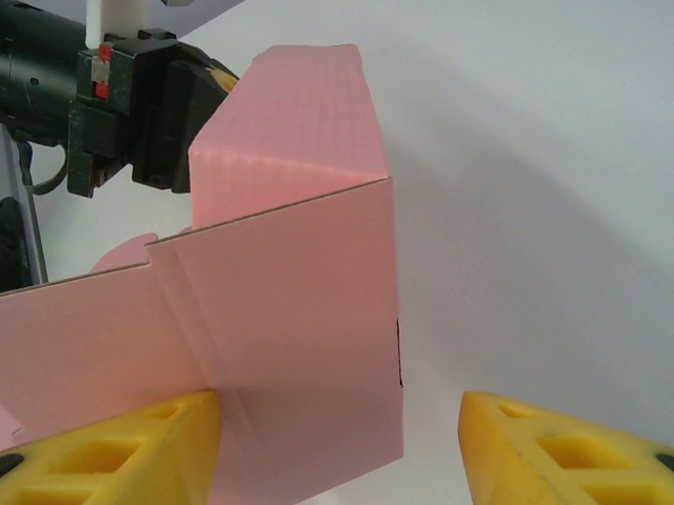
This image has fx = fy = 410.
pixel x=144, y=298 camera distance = 0.077 metres.
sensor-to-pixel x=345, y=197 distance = 0.077 metres.
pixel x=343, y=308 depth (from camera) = 0.089 metres.
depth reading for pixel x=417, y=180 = 0.351 metres.
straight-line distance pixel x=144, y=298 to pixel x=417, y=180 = 0.301 metres.
